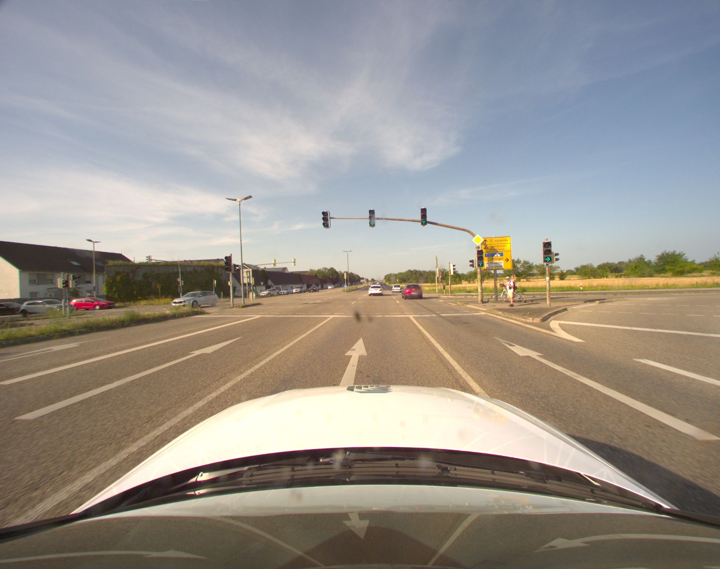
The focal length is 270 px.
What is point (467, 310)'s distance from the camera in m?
15.0

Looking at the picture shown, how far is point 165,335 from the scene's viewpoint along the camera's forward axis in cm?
857

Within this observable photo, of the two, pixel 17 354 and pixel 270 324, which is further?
pixel 270 324

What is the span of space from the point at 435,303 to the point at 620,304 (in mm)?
11305

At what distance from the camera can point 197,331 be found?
30.1ft

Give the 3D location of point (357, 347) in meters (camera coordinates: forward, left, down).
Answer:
(6.68, 0.19, 1.58)

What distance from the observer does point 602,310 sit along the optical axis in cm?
1394

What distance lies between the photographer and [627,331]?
827 cm

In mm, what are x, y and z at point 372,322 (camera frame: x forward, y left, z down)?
(10966, -294, 1610)

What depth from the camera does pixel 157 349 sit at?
660 cm

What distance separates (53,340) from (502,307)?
19.2m

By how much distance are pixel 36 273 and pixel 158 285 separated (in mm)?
14912

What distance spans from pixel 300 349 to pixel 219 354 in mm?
1797

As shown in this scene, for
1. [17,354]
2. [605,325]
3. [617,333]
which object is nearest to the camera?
[17,354]

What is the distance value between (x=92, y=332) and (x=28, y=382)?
6411 millimetres

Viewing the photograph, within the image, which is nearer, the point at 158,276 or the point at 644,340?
the point at 644,340

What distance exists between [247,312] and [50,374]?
1145 cm

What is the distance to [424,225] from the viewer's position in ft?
58.8

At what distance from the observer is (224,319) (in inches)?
507

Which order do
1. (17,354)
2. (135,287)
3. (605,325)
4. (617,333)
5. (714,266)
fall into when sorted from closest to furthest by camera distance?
(17,354)
(617,333)
(605,325)
(135,287)
(714,266)

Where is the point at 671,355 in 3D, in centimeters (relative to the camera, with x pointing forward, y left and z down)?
(558, -635, 149)

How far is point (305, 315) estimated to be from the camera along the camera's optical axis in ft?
47.0

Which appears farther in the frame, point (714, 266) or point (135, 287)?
point (714, 266)
